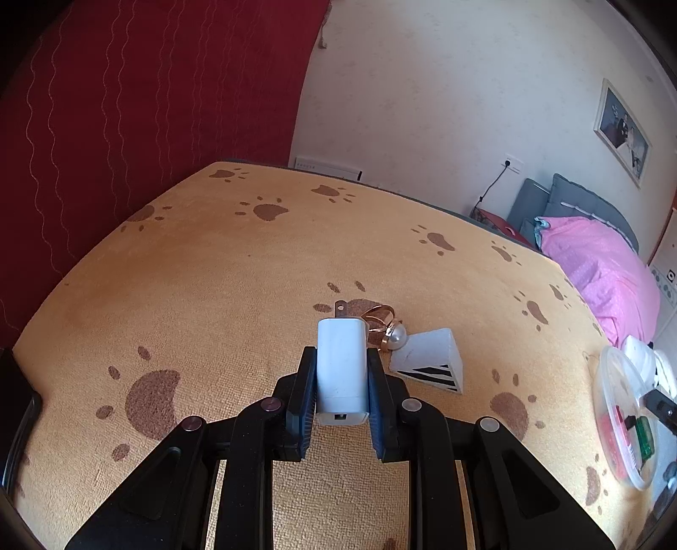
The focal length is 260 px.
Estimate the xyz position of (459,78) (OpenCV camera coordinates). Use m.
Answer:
(0.706, -1.226, 1.035)

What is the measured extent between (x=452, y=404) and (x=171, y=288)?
0.715 feet

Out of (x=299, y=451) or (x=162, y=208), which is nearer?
(x=299, y=451)

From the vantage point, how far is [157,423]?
0.323 feet

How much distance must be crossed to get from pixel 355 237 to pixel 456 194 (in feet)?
4.981

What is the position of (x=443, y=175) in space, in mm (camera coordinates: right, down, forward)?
(650, -699, 1425)

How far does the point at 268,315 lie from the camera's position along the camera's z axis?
0.573ft

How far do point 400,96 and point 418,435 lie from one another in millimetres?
1605

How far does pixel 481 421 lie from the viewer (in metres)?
0.064

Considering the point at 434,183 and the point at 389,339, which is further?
the point at 434,183

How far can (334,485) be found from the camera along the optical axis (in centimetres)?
10.2

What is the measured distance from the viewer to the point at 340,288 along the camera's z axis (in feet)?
0.699

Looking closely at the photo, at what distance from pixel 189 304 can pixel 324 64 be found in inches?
60.51

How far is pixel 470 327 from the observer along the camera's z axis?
214mm

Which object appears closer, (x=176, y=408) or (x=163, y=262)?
(x=176, y=408)

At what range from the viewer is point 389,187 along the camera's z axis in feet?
4.955

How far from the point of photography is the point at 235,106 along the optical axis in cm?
45.4

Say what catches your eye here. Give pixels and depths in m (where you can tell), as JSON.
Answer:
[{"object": "red curtain", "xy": [127, 127]}, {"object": "orange towel", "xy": [212, 275], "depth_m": 0.188}]
